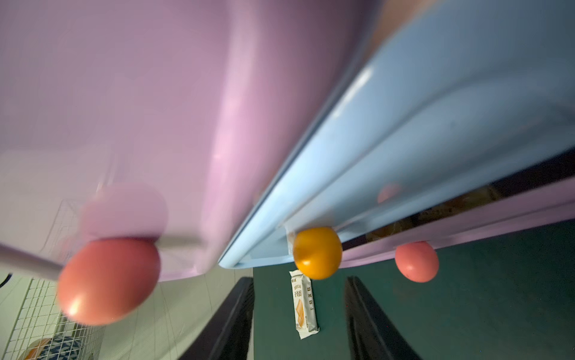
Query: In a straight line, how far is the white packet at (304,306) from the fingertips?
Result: 23 cm.
